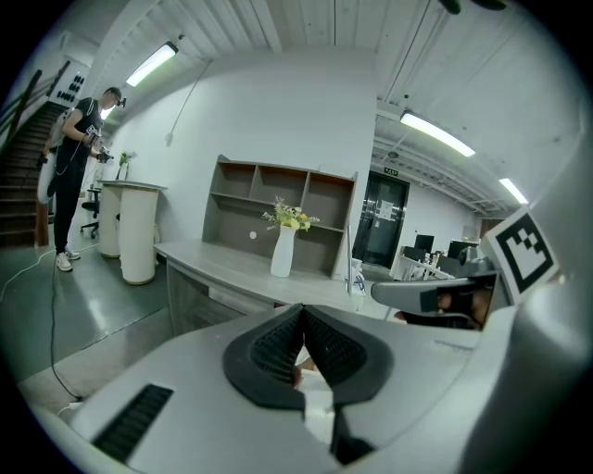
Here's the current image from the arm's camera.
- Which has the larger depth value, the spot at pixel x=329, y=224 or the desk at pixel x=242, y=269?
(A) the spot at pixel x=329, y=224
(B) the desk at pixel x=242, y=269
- (A)
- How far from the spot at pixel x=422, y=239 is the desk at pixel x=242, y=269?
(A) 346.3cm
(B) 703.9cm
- (A)
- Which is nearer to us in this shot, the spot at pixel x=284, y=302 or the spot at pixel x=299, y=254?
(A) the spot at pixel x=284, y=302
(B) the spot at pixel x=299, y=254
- (A)
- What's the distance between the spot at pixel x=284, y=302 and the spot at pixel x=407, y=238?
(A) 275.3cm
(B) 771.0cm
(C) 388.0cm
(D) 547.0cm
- (C)
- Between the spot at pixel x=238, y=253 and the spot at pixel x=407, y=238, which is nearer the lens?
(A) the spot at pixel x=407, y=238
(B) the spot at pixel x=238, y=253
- (B)
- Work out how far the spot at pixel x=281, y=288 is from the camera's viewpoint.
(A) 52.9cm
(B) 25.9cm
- (A)
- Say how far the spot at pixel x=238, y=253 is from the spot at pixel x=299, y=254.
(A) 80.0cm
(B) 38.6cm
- (B)
